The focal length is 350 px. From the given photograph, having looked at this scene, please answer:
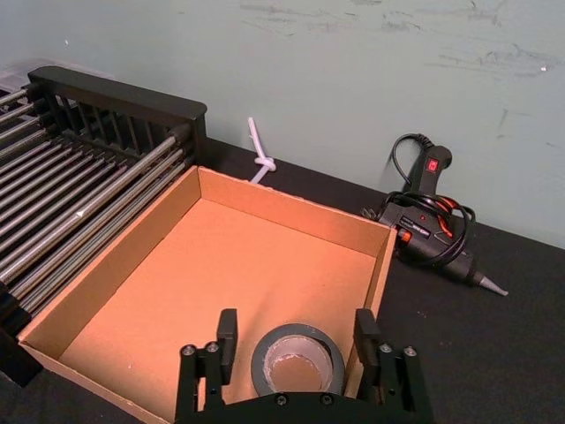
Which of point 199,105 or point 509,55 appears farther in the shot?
point 199,105

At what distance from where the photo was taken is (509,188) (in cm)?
33.6

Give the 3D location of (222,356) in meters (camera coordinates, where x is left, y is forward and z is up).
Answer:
(0.028, 0.156, -0.063)

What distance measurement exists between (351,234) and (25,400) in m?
0.26

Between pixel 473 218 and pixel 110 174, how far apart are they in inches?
14.47

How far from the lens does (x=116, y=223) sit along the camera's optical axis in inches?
10.61

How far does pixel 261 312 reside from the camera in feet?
0.89

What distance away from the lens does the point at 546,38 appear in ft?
0.84

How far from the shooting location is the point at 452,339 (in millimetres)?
264

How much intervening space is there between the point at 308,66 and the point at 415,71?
103 mm

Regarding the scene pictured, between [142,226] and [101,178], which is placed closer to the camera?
[142,226]

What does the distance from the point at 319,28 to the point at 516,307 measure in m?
0.30

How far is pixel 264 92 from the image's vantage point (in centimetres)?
38.6

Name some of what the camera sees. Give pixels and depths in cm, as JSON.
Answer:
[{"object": "silver tape", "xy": [297, 333], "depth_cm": 23.2}]

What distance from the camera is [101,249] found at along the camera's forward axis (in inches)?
10.36

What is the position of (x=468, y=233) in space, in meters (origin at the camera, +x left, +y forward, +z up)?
(-0.153, 0.289, -0.014)

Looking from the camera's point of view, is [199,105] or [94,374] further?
[199,105]

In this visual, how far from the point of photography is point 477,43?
0.907 ft
